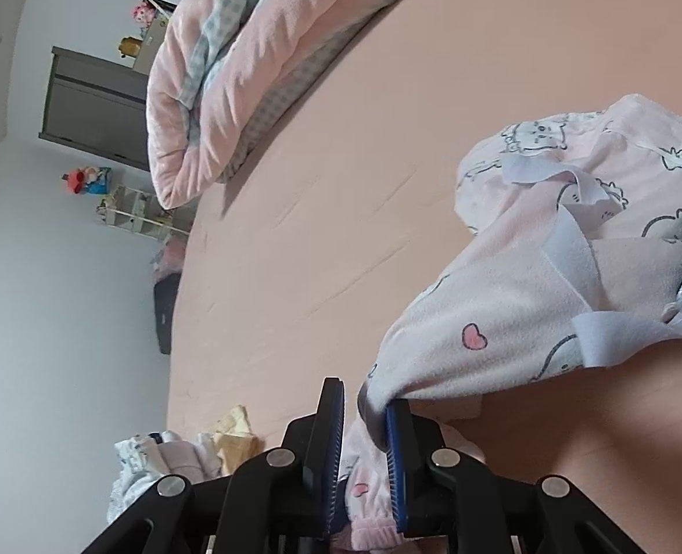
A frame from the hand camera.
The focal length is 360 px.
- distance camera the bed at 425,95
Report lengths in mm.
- 340 millimeters
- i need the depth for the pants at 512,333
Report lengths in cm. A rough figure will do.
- 10 centimeters
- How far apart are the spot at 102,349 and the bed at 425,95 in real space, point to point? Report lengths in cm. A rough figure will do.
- 238 centimeters
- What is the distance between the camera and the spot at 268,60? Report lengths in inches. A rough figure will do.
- 23 inches
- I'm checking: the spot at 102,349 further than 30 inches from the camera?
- yes
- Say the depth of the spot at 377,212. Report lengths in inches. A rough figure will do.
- 14 inches
